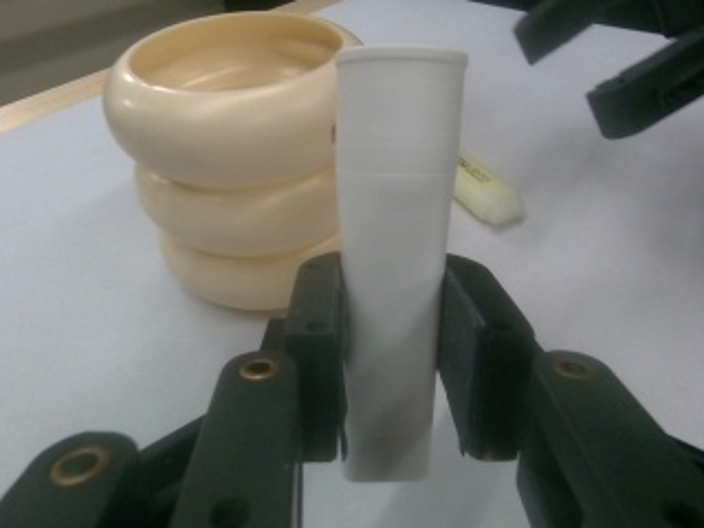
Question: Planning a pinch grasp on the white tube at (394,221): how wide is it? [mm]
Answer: I'd say 19 millimetres.

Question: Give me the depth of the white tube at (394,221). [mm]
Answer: Depth: 81 millimetres.

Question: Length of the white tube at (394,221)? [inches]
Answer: 3.2 inches.

